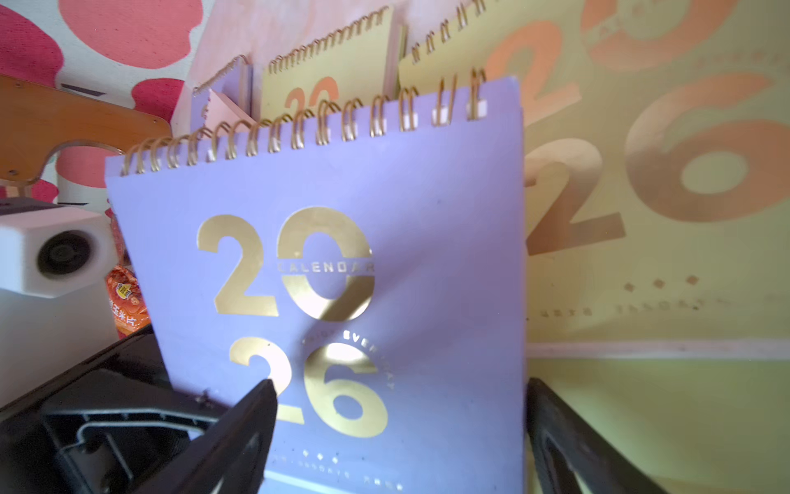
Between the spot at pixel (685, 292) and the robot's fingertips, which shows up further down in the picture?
the robot's fingertips
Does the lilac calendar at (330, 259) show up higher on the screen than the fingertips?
yes
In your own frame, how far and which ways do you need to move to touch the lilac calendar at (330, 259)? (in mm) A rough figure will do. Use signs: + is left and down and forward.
[22, -44, 12]
